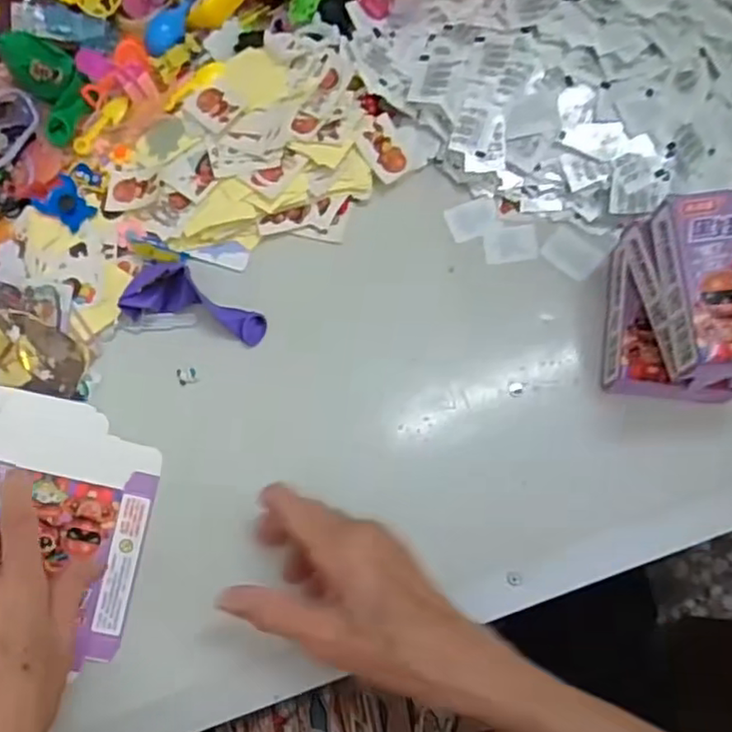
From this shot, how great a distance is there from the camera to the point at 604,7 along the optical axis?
1.514 feet

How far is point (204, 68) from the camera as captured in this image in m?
0.463

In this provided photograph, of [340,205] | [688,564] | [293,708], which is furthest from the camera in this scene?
[688,564]

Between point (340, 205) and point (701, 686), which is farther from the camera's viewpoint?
point (701, 686)

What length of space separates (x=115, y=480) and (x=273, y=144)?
0.767 feet

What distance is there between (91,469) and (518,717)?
0.889 feet

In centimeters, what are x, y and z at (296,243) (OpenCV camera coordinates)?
(-4.9, -7.6, 44.3)

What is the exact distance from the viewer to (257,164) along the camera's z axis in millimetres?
436

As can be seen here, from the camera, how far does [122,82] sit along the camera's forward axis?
0.447 meters

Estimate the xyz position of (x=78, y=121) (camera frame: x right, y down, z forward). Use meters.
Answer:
(-0.199, -0.164, 0.454)

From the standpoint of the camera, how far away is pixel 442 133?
457 mm

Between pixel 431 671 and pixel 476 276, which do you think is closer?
pixel 431 671

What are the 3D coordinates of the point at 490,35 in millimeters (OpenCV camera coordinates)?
(69, -196, 460)

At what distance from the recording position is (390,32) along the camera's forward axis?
1.565 ft

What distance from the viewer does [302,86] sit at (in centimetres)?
45.0

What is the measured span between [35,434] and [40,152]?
0.196 metres

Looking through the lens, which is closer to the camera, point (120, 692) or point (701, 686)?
point (120, 692)

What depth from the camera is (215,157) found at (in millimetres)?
437

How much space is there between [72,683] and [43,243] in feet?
0.932

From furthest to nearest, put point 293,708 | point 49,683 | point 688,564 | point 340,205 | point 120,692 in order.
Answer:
point 688,564 → point 340,205 → point 293,708 → point 120,692 → point 49,683

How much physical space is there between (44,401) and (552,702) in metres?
0.332

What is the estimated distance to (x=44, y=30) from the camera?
17.99 inches

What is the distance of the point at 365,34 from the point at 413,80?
0.047 m
